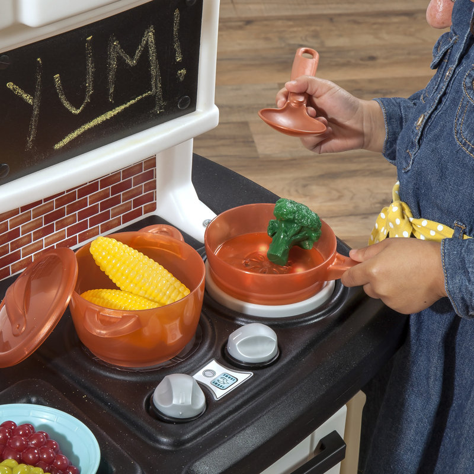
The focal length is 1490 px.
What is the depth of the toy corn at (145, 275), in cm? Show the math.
Opposite edges: (90, 244), (182, 298)
Real size: about 10.7 cm
Size in the image = sqrt((182 - 90)^2 + (298 - 244)^2) = 107 px
Distance from the camera = focal length * real size / size in the image = 1490 * 10.7 / 107 = 149.0 cm
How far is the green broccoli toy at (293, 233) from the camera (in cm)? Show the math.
Opposite edges: (282, 198), (282, 266)
Real size: about 7.2 cm
Size in the image = 266 - 198 = 68 px
Distance from the camera = focal length * real size / size in the image = 1490 * 7.2 / 68 = 157.8 cm
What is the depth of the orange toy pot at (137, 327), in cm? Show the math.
Opposite edges: (139, 231), (139, 367)
Real size: about 13.6 cm
Size in the image = 367 - 231 = 136 px
Distance from the camera = focal length * real size / size in the image = 1490 * 13.6 / 136 = 149.0 cm
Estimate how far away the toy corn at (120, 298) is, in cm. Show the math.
Opposite edges: (81, 297), (159, 304)
Real size: about 7.8 cm
Size in the image = sqrt((159 - 81)^2 + (304 - 297)^2) = 78 px
Distance from the camera = focal length * real size / size in the image = 1490 * 7.8 / 78 = 149.0 cm
